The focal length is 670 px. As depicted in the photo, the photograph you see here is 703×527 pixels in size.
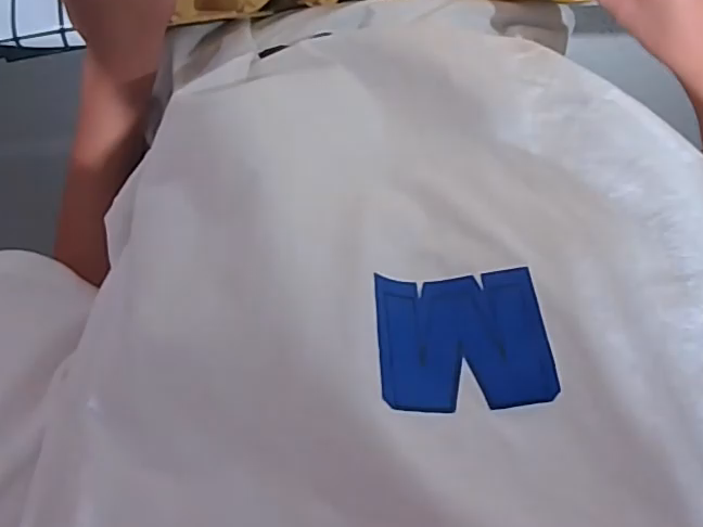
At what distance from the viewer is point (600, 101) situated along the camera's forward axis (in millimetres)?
258

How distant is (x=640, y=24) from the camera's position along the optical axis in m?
0.350

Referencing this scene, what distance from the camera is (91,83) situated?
1.185ft

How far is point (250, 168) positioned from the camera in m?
0.231

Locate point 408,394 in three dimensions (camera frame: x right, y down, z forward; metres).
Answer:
(0.015, 0.037, 0.184)

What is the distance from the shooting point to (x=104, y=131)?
36.4 centimetres

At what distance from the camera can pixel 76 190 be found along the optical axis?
37.6 centimetres

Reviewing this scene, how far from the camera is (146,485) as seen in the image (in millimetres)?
183

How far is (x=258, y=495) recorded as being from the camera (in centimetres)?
17.4

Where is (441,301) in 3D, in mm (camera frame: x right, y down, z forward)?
(28, 12, 208)

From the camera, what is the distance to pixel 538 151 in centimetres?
26.1
